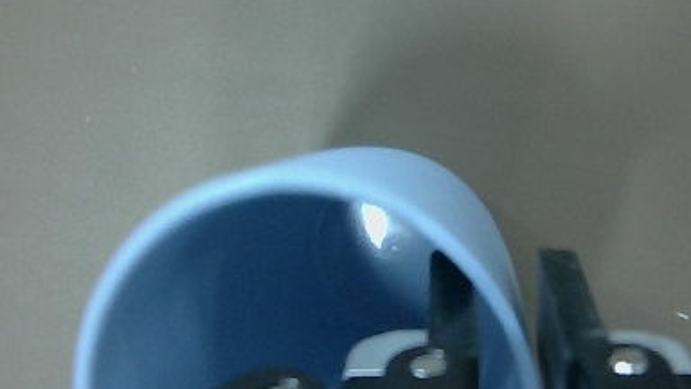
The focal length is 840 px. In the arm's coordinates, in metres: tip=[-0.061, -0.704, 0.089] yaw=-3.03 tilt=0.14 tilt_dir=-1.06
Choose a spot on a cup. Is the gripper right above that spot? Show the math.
Cup: pixel (285, 262)
Spot straight below the gripper: (507, 306)
Offset right in the image ≈ -0.058 m
Offset up in the image ≈ -0.007 m (as if seen from straight overhead; perspective puts the point's pixel above the landing spot)
Image right, in the arm's axes = (cos(yaw), sin(yaw)) = (cos(-3.03), sin(-3.03)) = (-0.994, -0.111)
Image up, in the arm's axes = (-sin(yaw), cos(yaw)) = (0.111, -0.994)
Move = offset right · image right + offset up · image up = -0.058 · (-0.994, -0.111) + (-0.007) · (0.111, -0.994) = (0.057, 0.013) m
New position = tip + move = (-0.061, -0.704) + (0.057, 0.013) = (-0.004, -0.691) m
Length of the move = √(0.057² + 0.013²) = 0.058 m
Lined up (within 0.02 m)? 0.058 ≥ 0.02, so no
